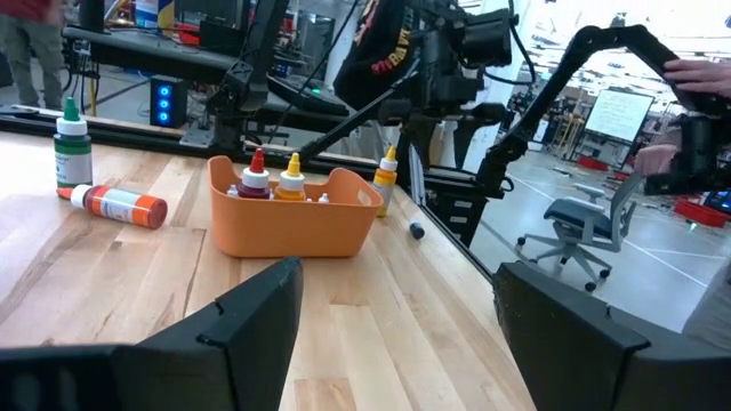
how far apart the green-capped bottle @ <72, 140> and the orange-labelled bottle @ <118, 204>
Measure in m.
0.104 m
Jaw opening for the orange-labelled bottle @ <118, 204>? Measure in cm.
3.4 cm
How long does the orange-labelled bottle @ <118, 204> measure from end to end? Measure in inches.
5.5 in
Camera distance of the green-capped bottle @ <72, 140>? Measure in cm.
44.3 cm
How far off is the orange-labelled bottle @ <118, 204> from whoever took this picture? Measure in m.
0.427 m
